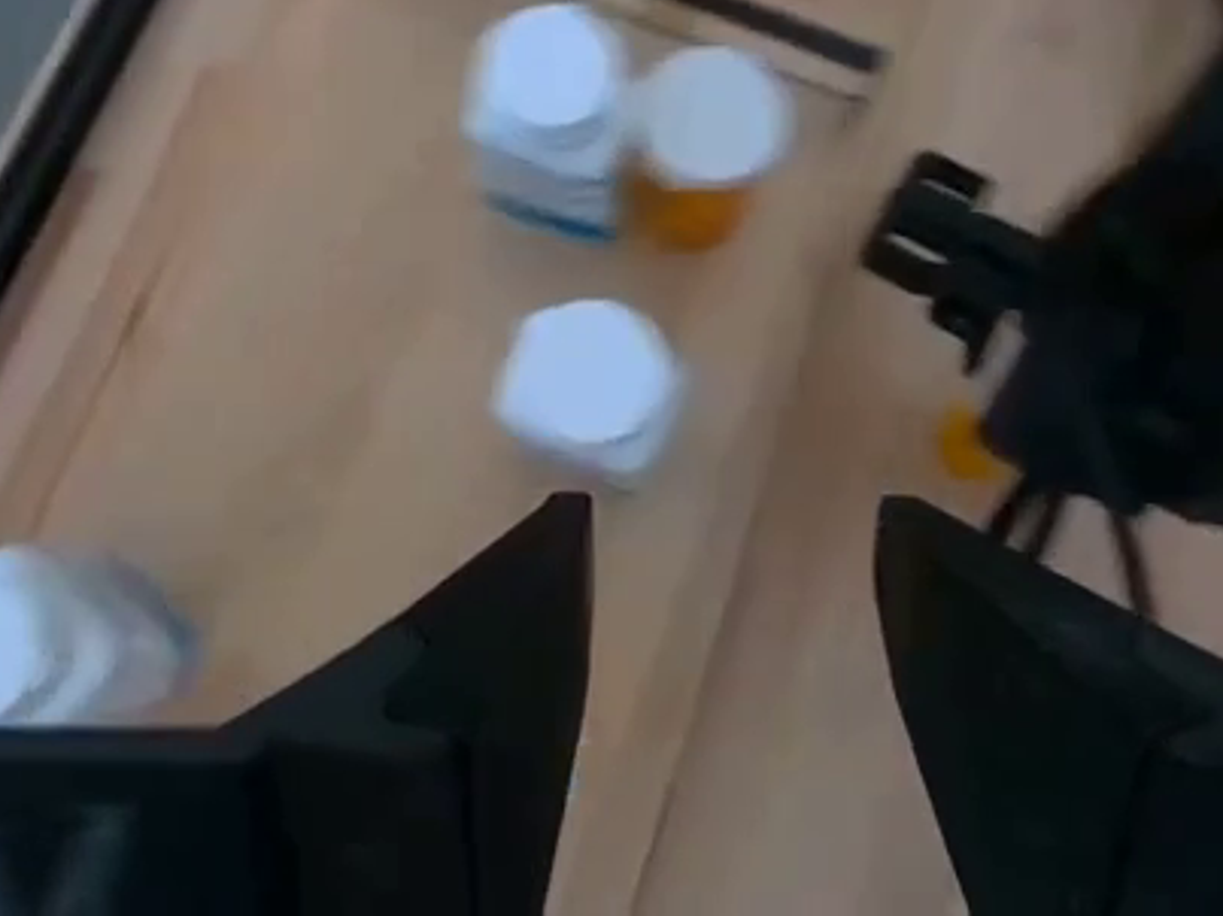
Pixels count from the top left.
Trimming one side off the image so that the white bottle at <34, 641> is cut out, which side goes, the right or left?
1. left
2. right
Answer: 1
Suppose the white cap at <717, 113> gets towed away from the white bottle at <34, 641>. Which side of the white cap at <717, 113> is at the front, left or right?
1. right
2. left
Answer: 1
